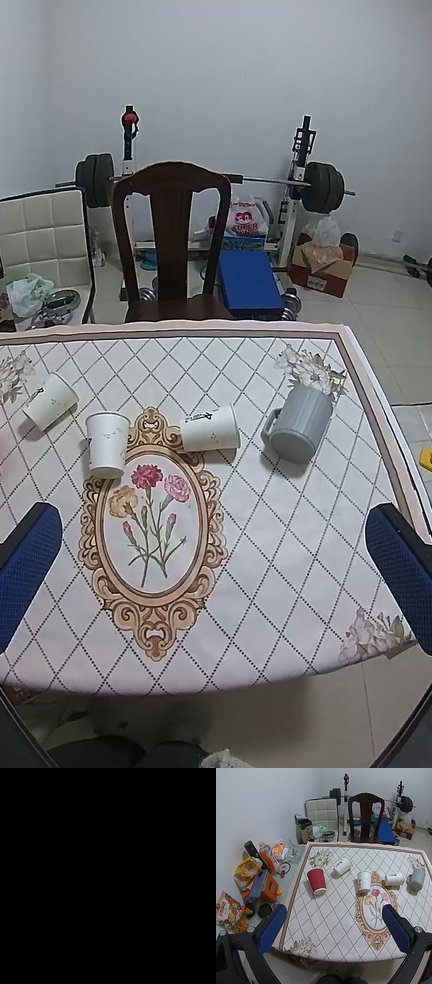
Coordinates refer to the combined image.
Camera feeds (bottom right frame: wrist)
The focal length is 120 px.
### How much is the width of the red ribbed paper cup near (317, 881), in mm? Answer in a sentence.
Edge to edge, the red ribbed paper cup near (317, 881) spans 79 millimeters.

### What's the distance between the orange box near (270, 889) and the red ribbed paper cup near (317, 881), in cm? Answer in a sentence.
The distance of the orange box near (270, 889) from the red ribbed paper cup near (317, 881) is about 24.4 centimeters.

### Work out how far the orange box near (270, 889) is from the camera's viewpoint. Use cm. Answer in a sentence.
The distance from the camera to the orange box near (270, 889) is 51.8 centimeters.

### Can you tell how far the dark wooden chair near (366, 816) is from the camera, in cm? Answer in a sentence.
The dark wooden chair near (366, 816) is at a depth of 118.5 centimeters.

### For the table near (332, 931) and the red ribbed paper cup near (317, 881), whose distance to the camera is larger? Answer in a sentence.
Of the table near (332, 931) and the red ribbed paper cup near (317, 881), the one farther from the camera is the red ribbed paper cup.

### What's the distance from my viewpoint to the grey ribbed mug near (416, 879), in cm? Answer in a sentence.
The grey ribbed mug near (416, 879) appears at a camera distance of 48.9 centimeters.

